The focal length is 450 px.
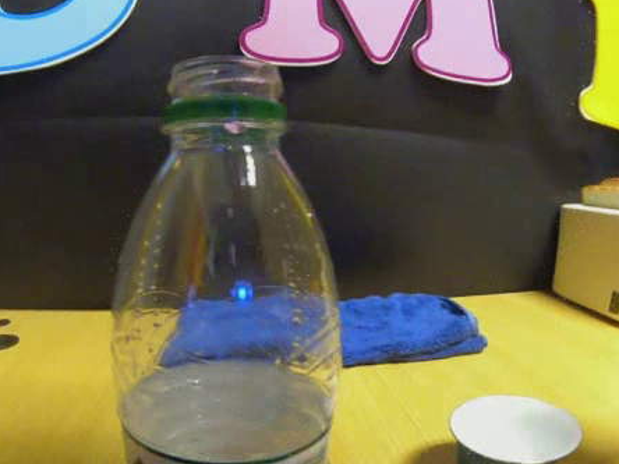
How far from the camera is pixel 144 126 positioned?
44.6 centimetres

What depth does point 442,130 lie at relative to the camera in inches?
20.94

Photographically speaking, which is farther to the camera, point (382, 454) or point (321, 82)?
point (321, 82)

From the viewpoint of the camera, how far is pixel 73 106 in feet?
1.38

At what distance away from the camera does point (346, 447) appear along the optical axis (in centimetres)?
25.0

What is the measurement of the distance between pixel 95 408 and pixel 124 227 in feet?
0.85

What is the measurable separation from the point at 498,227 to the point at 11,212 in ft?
2.06

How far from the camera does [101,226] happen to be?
46.9cm

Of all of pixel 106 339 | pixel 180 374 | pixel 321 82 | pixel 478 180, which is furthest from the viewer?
pixel 478 180

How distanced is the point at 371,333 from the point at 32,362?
1.048ft

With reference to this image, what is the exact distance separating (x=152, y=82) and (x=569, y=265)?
2.098 feet

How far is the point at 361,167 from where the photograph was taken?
20.57 inches

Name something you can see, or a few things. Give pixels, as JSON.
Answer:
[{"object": "open teacup", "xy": [515, 442]}]

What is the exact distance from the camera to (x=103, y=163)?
0.45 m

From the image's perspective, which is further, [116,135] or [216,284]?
[116,135]

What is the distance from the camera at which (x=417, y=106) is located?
514 millimetres

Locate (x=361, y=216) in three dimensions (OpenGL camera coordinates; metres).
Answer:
(0.063, 0.021, -0.541)

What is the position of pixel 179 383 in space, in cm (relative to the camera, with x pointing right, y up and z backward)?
(-2.7, -3.7, -8.8)
